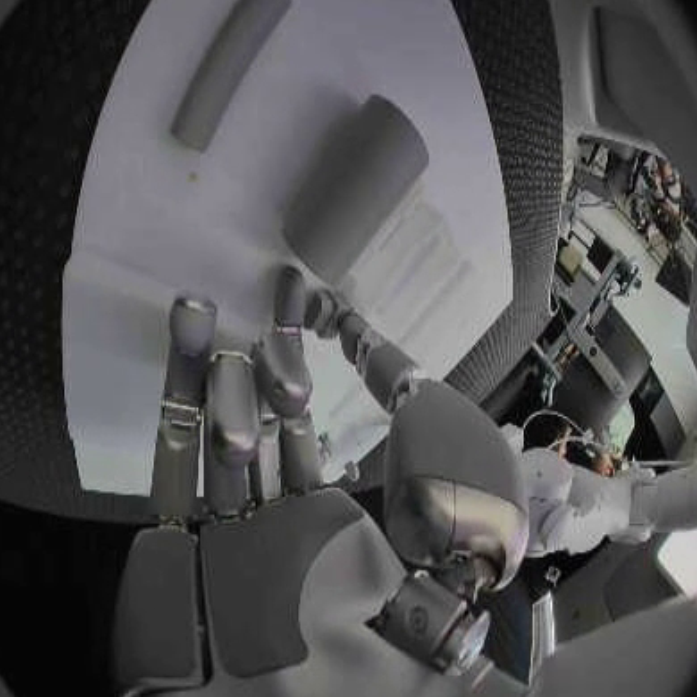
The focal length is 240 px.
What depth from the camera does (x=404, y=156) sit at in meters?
0.07

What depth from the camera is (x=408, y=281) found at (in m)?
0.16

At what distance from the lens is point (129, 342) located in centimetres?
9.4

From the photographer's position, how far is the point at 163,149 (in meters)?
0.06

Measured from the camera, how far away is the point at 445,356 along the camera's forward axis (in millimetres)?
287

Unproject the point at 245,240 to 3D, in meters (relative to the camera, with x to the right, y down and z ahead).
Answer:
(-0.045, -0.039, 0.098)

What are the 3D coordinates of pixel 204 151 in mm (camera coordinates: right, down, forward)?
(-46, -53, 61)

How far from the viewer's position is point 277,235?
10.4cm

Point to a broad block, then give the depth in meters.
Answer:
(356, 184), 0.077 meters

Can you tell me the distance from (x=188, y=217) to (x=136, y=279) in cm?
3.5

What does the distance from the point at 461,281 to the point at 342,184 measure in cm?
16.0

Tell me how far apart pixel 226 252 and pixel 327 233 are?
5.0 cm

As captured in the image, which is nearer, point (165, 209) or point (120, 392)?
point (165, 209)

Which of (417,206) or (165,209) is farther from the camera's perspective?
(417,206)

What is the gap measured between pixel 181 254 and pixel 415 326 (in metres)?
0.18

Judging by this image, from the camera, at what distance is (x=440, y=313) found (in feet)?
0.71

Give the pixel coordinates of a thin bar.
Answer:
[229, 59]

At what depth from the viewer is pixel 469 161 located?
4.92 inches

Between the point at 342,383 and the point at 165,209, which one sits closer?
the point at 165,209
